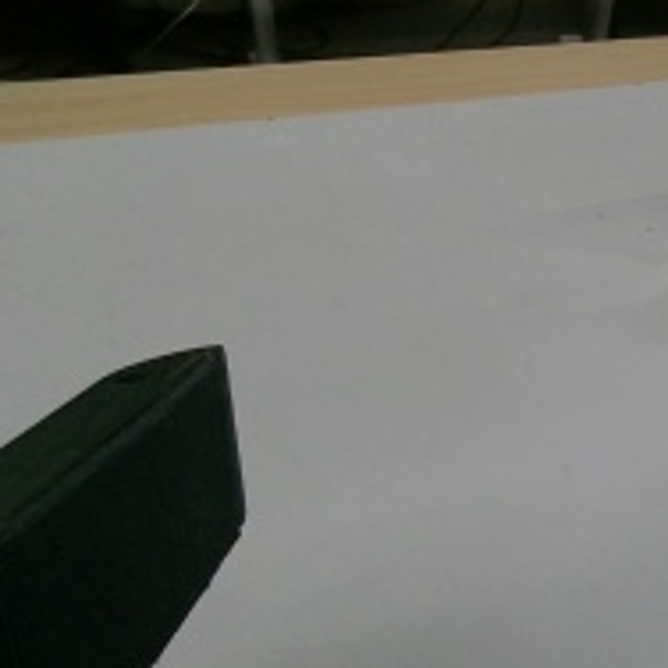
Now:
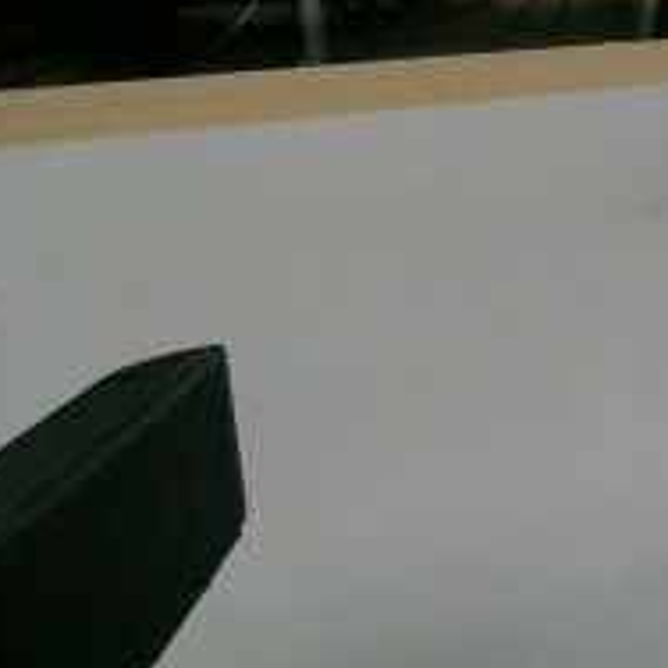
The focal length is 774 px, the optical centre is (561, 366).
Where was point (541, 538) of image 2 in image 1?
[465, 559]
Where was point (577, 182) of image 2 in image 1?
[514, 189]
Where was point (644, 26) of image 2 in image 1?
[602, 21]
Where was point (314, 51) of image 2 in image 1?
[265, 44]
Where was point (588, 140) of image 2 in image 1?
[526, 144]
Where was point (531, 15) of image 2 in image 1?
[488, 9]
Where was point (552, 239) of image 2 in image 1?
[486, 248]
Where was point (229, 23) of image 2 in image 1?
[175, 12]
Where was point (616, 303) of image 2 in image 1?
[549, 314]
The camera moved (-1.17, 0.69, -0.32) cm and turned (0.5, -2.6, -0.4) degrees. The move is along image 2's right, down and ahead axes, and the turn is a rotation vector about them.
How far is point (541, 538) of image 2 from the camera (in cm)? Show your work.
Same point in image 1: (465, 559)
Lens distortion: small
With the camera's turn undone = (465, 559) rotated by (-0.5, 2.6, 0.4) degrees = (499, 565)
Parallax in x = 499 - 541 = -42 px
Pixels from centre = 499 - 561 = -62 px
Depth = (focal length * move right - pixels from centre * move ahead) / parallax = (774 * (-1.17) - (-62) * (-0.32)) / (-42) = (-905.58 - 19.84) / (-42) = -925.42 / (-42) = 22.0 cm
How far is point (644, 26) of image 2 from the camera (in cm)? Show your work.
Same point in image 1: (602, 21)
Lens distortion: small
With the camera's turn undone = (602, 21) rotated by (-0.5, 2.6, 0.4) degrees = (639, 28)
Parallax in x = 639 - 644 = -5 px, too small to triangulate
Estimated depth ~ 175.3 cm
